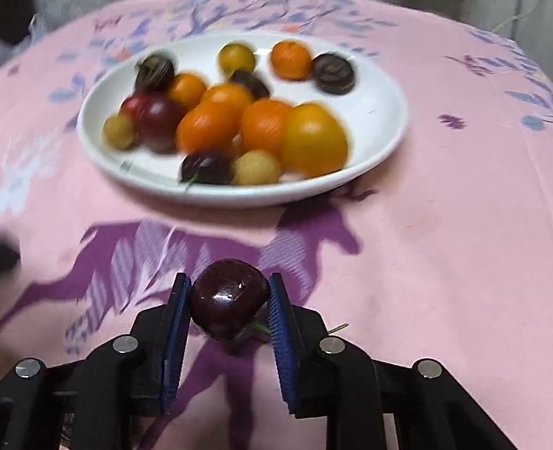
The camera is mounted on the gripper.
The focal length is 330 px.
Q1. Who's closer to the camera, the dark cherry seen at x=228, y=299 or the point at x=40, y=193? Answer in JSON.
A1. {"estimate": "dark cherry seen at x=228, y=299"}

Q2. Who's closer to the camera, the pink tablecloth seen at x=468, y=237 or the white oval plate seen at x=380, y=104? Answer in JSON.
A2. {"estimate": "pink tablecloth"}

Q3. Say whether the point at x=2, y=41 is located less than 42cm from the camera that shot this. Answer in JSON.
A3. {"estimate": false}

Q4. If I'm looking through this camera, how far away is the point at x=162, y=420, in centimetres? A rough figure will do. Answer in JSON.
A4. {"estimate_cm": 12}

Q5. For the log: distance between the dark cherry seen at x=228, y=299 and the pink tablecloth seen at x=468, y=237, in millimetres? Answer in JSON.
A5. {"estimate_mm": 152}

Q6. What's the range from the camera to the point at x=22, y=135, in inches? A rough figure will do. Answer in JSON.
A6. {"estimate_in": 10}

